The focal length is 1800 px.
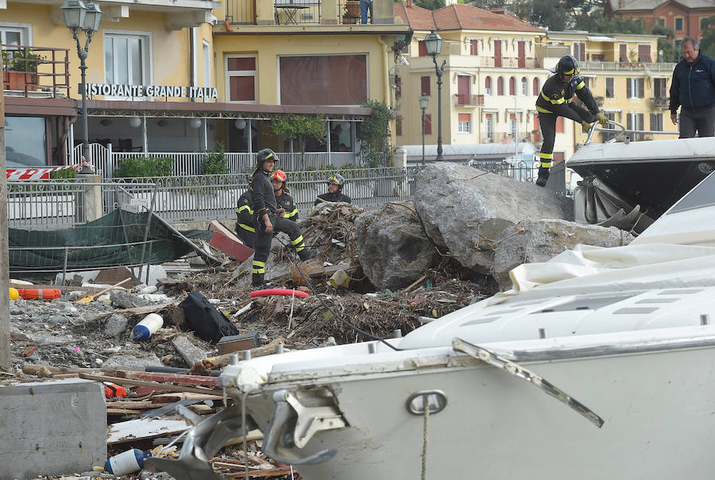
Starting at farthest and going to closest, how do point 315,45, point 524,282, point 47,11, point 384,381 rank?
point 315,45
point 47,11
point 524,282
point 384,381

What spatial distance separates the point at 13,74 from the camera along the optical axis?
1912 inches

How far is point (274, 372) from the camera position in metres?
6.63

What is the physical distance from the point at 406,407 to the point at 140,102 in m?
48.6

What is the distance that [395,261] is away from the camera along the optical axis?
65.9 feet

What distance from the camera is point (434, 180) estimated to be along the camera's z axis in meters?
19.1

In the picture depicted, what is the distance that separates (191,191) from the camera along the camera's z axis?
133ft

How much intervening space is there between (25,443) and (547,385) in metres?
4.31

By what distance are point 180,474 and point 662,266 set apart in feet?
10.5

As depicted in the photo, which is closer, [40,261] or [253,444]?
[253,444]

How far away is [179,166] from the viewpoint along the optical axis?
56.3 m

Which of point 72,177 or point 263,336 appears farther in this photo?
point 72,177

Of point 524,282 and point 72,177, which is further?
point 72,177

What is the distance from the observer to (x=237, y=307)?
20.0m

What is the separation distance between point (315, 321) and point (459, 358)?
11.0 metres

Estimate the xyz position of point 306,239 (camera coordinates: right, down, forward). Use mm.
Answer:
(-715, -6, 25139)

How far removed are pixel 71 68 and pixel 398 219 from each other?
35.0m

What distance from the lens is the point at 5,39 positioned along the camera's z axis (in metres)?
51.3

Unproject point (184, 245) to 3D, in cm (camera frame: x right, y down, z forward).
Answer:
(-255, 9, 2655)

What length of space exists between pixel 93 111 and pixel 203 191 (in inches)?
528

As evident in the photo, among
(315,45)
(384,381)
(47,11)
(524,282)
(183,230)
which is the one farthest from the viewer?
(315,45)

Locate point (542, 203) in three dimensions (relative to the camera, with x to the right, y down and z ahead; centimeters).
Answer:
(203, -40, 1977)

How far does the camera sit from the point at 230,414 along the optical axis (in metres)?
7.29
